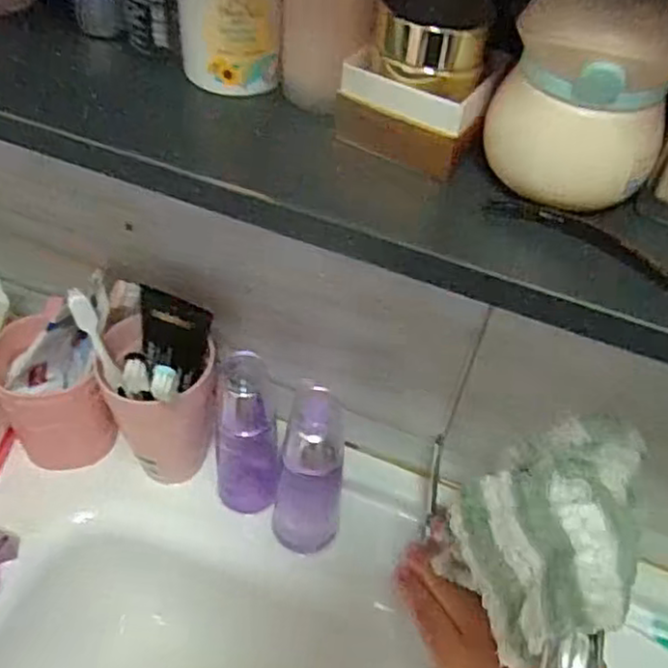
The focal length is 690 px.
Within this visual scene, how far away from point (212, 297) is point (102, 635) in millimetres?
280

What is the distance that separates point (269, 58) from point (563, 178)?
135 mm

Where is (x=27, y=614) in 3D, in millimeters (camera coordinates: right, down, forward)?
(-227, 208, 511)

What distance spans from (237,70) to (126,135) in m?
0.076

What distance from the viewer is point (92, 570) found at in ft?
1.790

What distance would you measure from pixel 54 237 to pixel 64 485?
7.97 inches

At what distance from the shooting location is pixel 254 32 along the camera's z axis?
0.943 feet

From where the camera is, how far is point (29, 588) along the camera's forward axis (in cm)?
51.5

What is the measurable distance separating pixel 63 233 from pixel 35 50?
0.246 meters

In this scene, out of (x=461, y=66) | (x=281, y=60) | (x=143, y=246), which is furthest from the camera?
(x=143, y=246)

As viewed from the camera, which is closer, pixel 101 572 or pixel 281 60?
pixel 281 60

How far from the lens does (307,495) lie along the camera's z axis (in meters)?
0.483

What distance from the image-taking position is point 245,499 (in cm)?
54.9

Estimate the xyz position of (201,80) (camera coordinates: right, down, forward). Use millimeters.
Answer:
(-59, -112, 306)

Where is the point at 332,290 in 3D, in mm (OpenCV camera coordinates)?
(-1, -32, 502)

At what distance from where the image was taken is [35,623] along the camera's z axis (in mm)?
513

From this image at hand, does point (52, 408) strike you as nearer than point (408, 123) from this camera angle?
No

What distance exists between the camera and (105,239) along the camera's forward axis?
507 mm

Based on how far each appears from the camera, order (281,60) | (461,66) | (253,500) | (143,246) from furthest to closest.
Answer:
(253,500) > (143,246) > (281,60) > (461,66)

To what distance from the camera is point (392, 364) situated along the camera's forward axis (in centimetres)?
50.4

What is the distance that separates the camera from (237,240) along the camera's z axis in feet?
1.616

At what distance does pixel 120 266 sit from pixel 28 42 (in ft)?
0.630

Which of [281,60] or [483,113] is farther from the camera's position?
[281,60]
